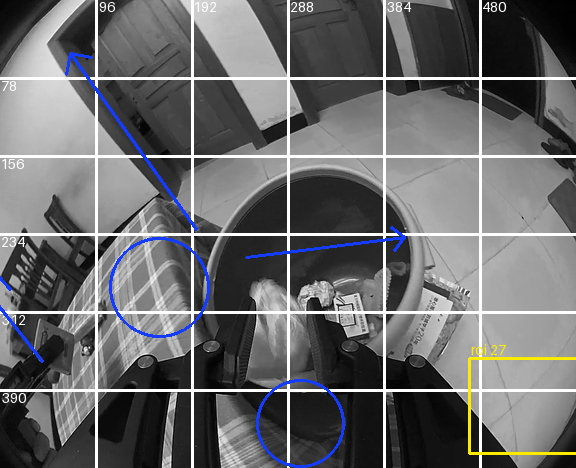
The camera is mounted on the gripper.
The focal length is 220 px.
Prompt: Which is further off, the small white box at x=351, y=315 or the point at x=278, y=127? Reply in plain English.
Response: In this photo, of the small white box at x=351, y=315 and the point at x=278, y=127, the more distant one is the point at x=278, y=127.

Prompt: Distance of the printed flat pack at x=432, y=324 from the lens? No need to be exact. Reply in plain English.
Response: By my estimate, the printed flat pack at x=432, y=324 is 0.31 m from the camera.

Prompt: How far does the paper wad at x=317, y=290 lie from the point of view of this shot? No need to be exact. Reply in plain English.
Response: In this image, the depth of the paper wad at x=317, y=290 is roughly 0.41 m.

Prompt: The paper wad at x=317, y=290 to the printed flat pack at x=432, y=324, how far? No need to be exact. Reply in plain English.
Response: Going straight from the paper wad at x=317, y=290 to the printed flat pack at x=432, y=324 covers 0.23 m.

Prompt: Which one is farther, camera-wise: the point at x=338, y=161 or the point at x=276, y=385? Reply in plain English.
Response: Measured from the camera, the farther of the point at x=338, y=161 and the point at x=276, y=385 is the point at x=338, y=161.

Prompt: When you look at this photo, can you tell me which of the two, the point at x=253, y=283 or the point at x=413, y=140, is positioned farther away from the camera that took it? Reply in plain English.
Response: Comparing the point at x=413, y=140 and the point at x=253, y=283, the more distant object is the point at x=413, y=140.

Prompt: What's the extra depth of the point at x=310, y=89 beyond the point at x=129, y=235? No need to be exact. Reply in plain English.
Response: Taking the point at x=129, y=235 as the reference, the point at x=310, y=89 is farther away by 1.13 m.

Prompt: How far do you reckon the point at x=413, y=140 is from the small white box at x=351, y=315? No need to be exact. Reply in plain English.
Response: The segment joining the point at x=413, y=140 and the small white box at x=351, y=315 has a length of 1.17 m.

